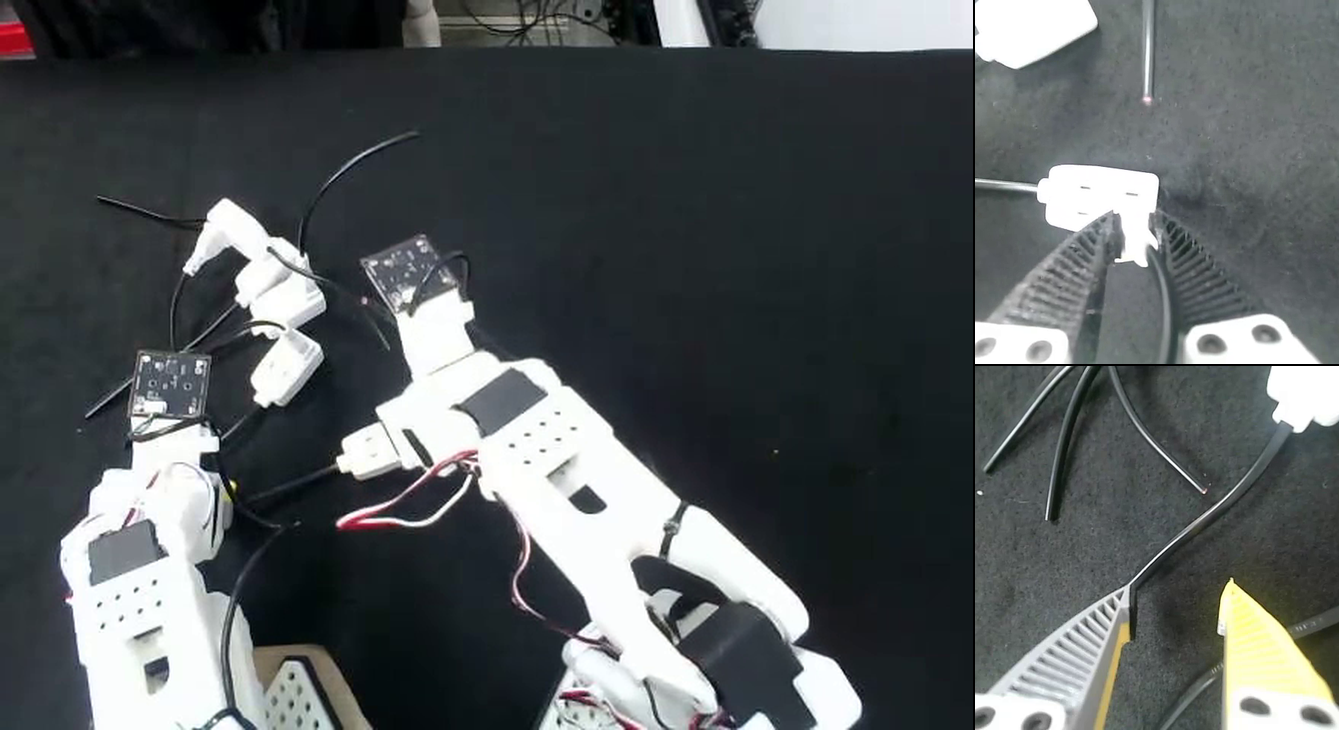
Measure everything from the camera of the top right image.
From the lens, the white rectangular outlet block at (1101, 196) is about 15.2 centimetres away.
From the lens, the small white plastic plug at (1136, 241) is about 12.3 centimetres away.
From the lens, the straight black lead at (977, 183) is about 17.6 centimetres away.
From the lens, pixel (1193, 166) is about 16.6 centimetres away.
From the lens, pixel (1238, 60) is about 16.0 centimetres away.
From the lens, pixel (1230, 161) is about 16.4 centimetres away.
